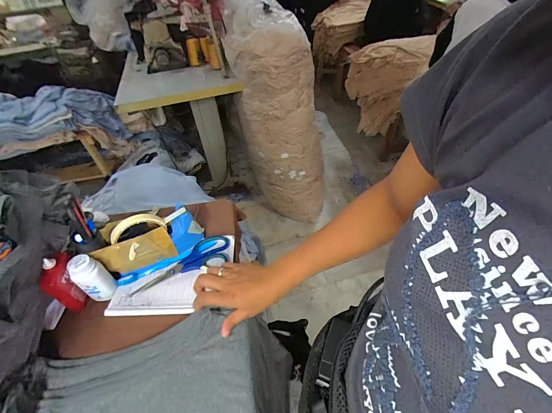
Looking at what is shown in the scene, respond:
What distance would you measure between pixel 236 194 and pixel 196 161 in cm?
34.2

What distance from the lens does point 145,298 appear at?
0.505m

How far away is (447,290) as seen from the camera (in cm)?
17.5

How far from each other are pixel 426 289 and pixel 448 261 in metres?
0.023

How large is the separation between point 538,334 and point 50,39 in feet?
7.979

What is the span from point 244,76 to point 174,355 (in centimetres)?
104.6

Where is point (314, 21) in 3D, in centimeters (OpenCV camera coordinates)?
(26.9, -130.5, 206.1)

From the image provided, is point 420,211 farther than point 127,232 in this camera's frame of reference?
No

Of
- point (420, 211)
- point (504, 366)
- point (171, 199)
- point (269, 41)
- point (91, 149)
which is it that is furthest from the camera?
point (91, 149)

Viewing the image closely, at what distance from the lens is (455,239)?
180mm

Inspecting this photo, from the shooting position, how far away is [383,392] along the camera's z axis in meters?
0.243

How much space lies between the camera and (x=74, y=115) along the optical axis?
149.7 cm

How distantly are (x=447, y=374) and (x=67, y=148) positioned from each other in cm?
258.9

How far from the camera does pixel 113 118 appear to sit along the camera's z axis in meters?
1.611

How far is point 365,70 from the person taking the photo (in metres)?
1.570

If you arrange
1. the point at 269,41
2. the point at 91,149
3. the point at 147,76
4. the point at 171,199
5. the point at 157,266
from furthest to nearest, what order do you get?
the point at 91,149 → the point at 147,76 → the point at 269,41 → the point at 171,199 → the point at 157,266

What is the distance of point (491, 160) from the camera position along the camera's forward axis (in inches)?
6.50

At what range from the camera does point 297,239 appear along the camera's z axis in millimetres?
1599

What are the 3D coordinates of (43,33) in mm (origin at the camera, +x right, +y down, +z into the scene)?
(-1410, -1051, 1768)

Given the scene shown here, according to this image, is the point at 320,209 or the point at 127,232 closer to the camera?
the point at 127,232

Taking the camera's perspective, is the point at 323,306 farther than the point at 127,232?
Yes

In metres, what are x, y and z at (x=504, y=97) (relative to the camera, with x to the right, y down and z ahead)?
(0.131, -0.063, 0.167)

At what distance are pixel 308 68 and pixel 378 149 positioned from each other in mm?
1057
